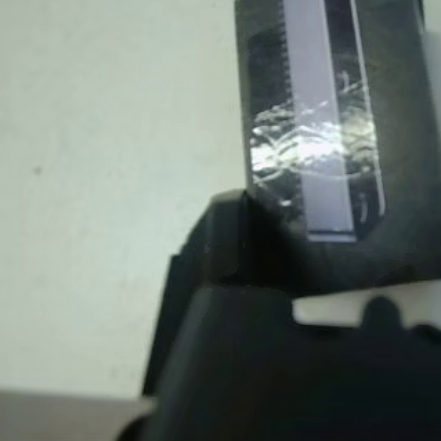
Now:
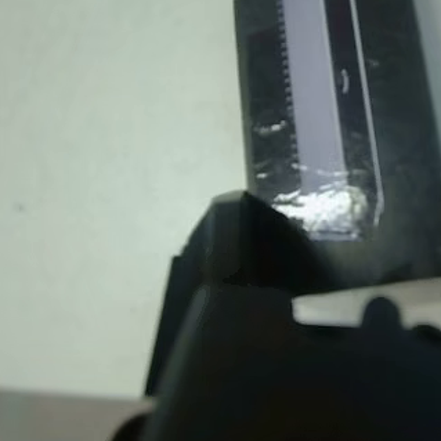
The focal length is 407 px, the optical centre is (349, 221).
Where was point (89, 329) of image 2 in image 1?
[86, 262]
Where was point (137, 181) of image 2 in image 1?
[163, 140]
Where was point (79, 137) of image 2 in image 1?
[118, 96]
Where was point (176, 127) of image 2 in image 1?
[208, 102]
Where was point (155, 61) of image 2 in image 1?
[201, 46]
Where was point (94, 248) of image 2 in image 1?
[109, 191]
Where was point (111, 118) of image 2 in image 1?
[151, 85]
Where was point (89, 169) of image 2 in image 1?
[120, 123]
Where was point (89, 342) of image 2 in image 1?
[84, 273]
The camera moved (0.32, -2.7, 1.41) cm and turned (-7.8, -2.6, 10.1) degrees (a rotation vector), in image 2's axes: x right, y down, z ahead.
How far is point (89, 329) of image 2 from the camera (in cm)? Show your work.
In image 1: (86, 262)
Lens distortion: small
Without the rotation = (86, 262) rotated by (7.8, 2.6, -10.1) degrees = (120, 248)
Parallax in y = 248 - 329 = -81 px
Pixels from centre = 248 - 221 = 27 px
Depth = (focal length * move down - pixels from centre * move ahead) / parallax = (407 * (-2.7) - 27 * 1.41) / (-81) = (-1098.9 - 38.07) / (-81) = -1136.97 / (-81) = 14.0 cm
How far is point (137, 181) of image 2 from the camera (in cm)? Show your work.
In image 1: (163, 140)
Lens distortion: small
Without the rotation = (163, 140) rotated by (7.8, 2.6, -10.1) degrees = (163, 116)
Parallax in y = 116 - 181 = -65 px
Pixels from centre = 116 - 221 = -105 px
Depth = (focal length * move down - pixels from centre * move ahead) / parallax = (407 * (-2.7) - (-105) * 1.41) / (-65) = (-1098.9 - (-148.05)) / (-65) = -950.85 / (-65) = 14.6 cm
